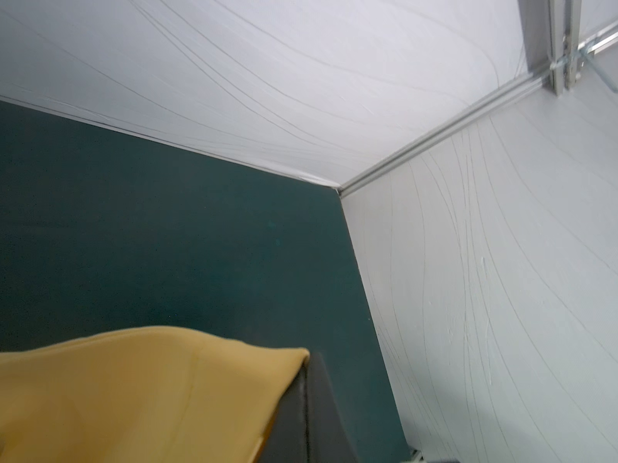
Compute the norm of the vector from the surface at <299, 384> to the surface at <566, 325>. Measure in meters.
My estimate is 0.683m.
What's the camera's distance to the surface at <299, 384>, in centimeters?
7.7cm, roughly.
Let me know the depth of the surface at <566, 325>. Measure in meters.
Looks like 0.518m.
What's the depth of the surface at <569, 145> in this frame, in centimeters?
Close to 52.4cm.
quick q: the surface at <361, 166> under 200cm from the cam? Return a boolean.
True
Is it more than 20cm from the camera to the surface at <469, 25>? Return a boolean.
True
